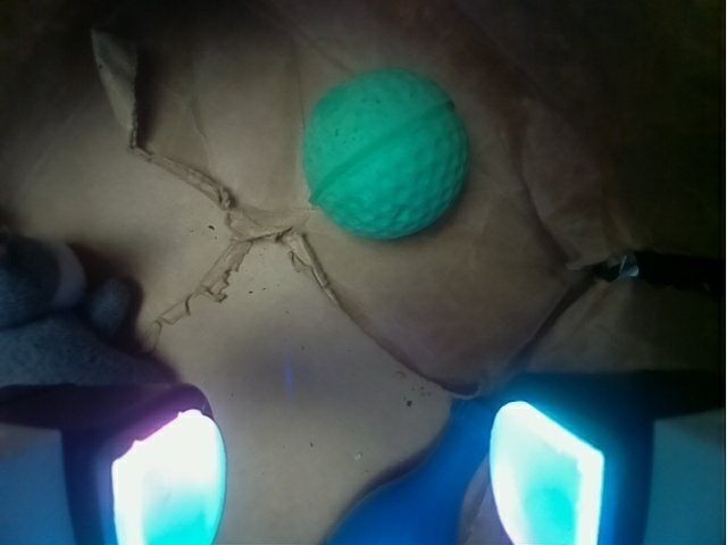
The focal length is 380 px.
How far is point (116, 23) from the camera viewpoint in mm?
102

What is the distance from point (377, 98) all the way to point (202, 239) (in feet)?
0.212

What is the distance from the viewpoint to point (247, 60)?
10.5cm

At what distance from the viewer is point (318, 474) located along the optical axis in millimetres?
112

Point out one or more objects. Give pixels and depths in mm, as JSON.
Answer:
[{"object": "green ball", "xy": [386, 153], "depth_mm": 81}, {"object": "grey plush", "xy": [46, 324], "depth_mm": 86}, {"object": "blue bottle", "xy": [443, 489], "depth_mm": 100}]

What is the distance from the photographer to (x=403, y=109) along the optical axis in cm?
8.1

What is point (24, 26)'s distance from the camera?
0.094m

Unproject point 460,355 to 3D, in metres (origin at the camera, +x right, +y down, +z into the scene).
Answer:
(0.034, 0.023, 0.111)

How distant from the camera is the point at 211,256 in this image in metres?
0.112

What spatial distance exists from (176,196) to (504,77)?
0.103 metres

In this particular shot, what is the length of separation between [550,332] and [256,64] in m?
0.117

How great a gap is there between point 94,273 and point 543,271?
0.135 meters

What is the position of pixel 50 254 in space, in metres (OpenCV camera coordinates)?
(-0.073, -0.006, 0.088)

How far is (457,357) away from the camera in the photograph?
11.1 cm

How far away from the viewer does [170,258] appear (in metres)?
0.112
